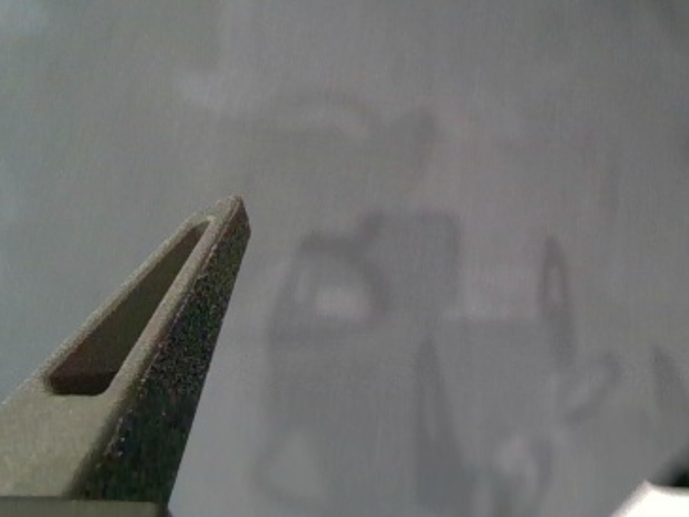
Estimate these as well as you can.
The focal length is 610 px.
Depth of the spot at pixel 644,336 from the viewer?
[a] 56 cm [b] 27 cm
[b] 27 cm
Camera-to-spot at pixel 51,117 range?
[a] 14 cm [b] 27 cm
[b] 27 cm
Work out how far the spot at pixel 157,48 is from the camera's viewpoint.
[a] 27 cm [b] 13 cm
[a] 27 cm
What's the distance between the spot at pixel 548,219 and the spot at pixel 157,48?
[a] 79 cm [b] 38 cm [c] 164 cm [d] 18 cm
[d] 18 cm
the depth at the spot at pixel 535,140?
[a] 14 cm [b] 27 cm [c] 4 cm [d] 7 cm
[b] 27 cm
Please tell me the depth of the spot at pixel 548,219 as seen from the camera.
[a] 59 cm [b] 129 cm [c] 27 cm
[c] 27 cm
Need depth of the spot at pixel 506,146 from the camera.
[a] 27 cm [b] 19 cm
[a] 27 cm
